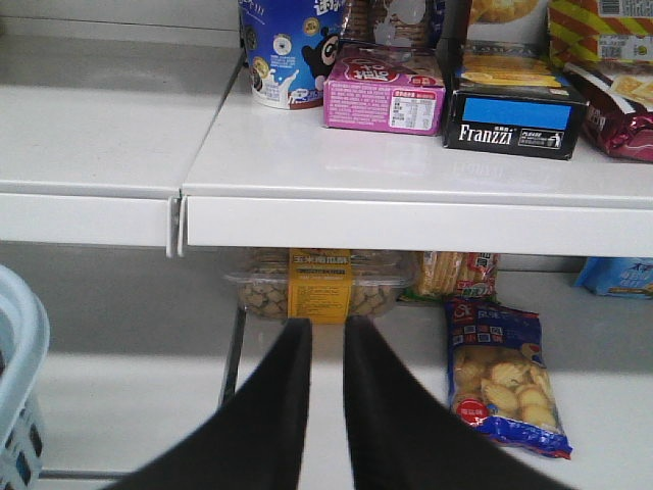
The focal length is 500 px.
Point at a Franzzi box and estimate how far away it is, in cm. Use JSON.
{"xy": [509, 108], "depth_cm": 33.2}
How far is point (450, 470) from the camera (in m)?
0.07
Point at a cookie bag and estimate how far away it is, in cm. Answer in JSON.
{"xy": [505, 373], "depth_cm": 54.6}
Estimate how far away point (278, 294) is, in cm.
61.0
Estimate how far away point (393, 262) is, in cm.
61.9
